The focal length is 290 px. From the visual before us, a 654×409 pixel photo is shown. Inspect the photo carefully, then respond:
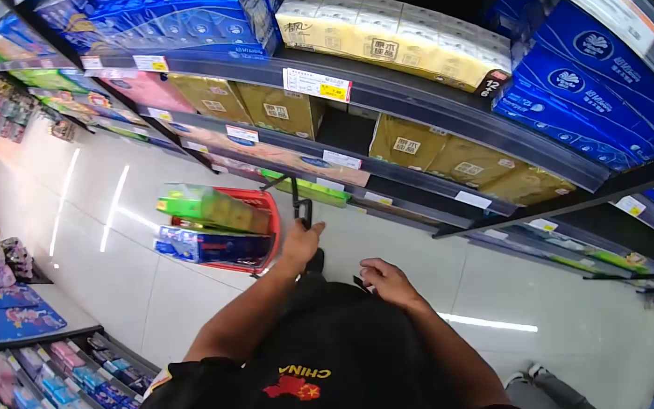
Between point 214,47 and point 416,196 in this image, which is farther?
point 416,196

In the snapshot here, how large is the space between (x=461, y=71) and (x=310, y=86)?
21.3 cm

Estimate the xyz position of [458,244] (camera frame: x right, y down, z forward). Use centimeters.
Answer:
(65.5, 20.3, 132.4)

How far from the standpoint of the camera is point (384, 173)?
0.686m

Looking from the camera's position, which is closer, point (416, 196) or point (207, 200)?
point (207, 200)

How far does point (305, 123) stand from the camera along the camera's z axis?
609 mm

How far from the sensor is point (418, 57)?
325 mm

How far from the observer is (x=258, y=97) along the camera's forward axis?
21.50 inches

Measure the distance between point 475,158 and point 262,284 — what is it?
0.456 metres

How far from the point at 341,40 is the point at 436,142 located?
0.913ft

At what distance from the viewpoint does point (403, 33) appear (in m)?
0.303

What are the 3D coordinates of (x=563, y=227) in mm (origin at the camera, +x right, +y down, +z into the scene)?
(657, 68, 602)

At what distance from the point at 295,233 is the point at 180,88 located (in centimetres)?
40.9

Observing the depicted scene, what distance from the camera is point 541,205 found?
1.849ft

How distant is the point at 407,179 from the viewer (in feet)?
2.245

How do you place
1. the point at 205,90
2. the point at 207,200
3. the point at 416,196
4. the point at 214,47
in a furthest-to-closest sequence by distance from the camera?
the point at 416,196 → the point at 207,200 → the point at 205,90 → the point at 214,47

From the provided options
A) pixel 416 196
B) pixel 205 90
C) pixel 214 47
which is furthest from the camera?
pixel 416 196

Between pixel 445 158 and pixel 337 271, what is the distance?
68.03 inches

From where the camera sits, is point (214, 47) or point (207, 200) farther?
point (207, 200)

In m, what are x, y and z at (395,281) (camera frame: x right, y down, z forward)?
(0.127, 0.144, 0.516)

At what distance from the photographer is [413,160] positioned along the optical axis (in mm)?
605

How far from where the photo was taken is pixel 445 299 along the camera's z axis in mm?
1707

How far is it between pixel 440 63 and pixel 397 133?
0.210m
